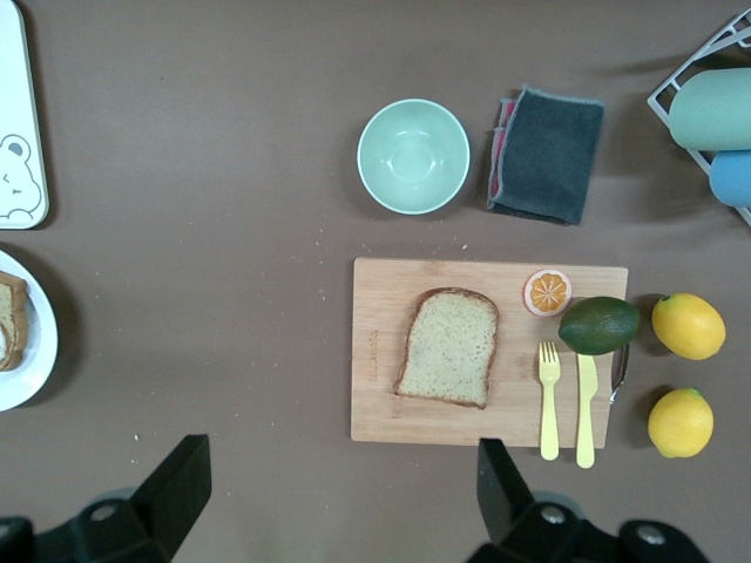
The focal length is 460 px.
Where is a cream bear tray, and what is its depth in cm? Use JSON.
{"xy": [25, 204], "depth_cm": 55.3}
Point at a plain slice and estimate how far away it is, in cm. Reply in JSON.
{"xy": [452, 339], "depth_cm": 54.4}
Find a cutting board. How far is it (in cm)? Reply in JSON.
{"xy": [390, 286], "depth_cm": 55.1}
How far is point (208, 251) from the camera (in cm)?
56.4
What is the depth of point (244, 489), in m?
0.62
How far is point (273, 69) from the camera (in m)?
0.52
